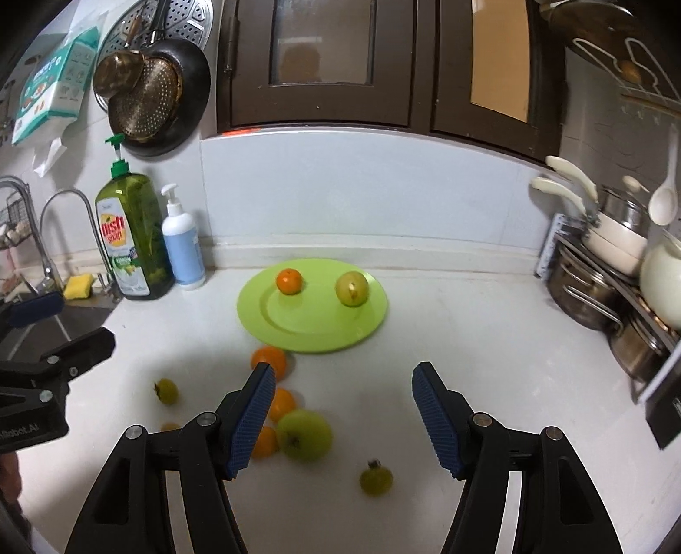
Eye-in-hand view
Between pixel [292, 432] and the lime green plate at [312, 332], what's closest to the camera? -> Pixel [292, 432].
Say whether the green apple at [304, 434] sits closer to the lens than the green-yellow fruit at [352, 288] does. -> Yes.
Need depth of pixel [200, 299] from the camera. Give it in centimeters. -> Approx. 40.5 centimeters.
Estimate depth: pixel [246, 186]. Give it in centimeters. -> Approx. 42.8 centimeters.
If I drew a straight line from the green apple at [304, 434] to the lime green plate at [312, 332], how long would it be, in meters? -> Approx. 0.168 meters.
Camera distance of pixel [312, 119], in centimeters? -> Approx. 43.2 centimeters.
